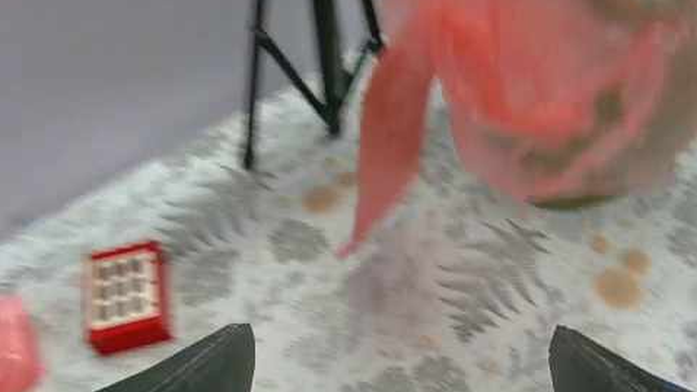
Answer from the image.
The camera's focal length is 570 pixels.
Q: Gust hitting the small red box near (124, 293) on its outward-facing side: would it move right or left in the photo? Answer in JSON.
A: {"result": "right"}
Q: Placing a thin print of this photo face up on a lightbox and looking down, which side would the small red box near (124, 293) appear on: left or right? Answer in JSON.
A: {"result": "left"}
